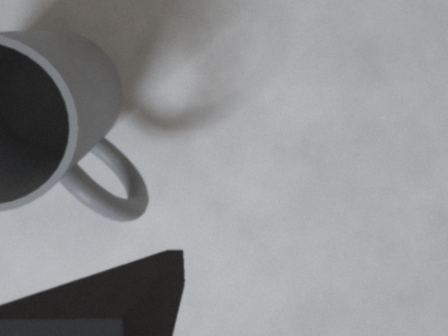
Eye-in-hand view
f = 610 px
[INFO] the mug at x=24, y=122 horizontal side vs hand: left
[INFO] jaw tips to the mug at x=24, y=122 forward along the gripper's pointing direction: 17.5 centimeters
